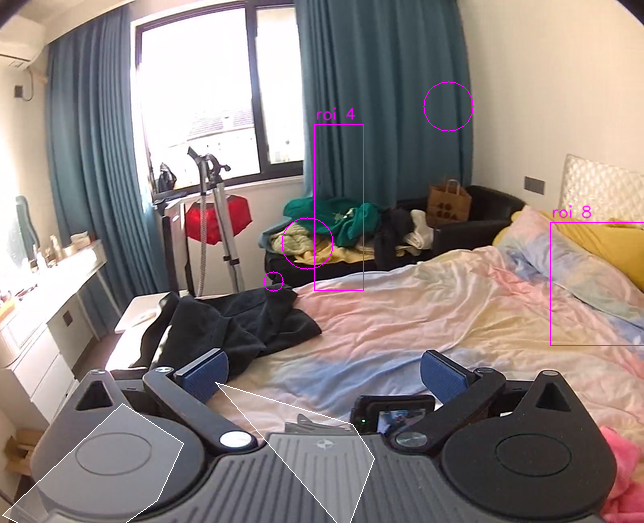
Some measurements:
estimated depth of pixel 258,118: 1.8 metres.
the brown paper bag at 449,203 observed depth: 1.9 metres.
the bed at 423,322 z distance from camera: 0.8 metres.
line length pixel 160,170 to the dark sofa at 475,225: 2.1 metres.
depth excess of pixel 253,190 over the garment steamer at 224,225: 0.6 metres.
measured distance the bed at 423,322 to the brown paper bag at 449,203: 1.3 metres.
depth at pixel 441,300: 0.9 metres.
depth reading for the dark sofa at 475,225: 1.5 metres.
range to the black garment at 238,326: 0.8 metres.
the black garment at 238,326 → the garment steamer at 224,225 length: 0.8 metres.
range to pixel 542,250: 1.0 metres.
